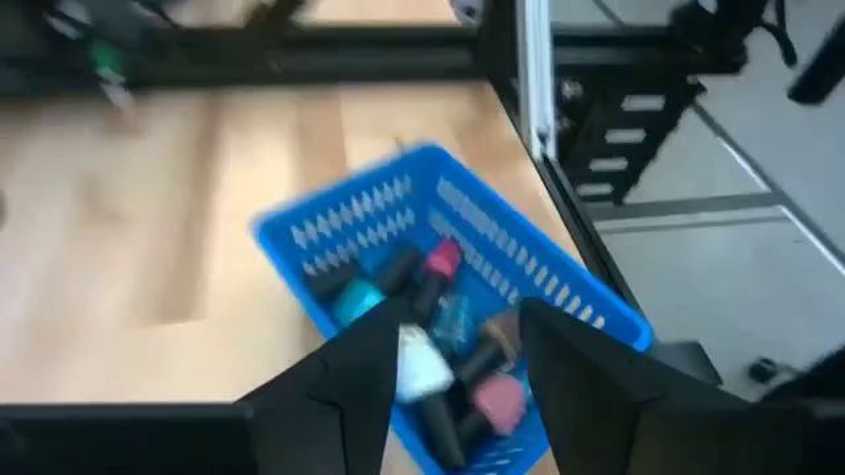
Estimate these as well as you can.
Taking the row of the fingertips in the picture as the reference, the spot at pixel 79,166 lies above it.
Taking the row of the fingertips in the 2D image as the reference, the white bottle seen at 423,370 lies below it.
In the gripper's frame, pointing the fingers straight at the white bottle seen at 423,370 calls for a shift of 0.011 m left and 0.067 m down.
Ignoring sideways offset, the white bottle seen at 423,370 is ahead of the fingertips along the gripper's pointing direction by 0.067 m.
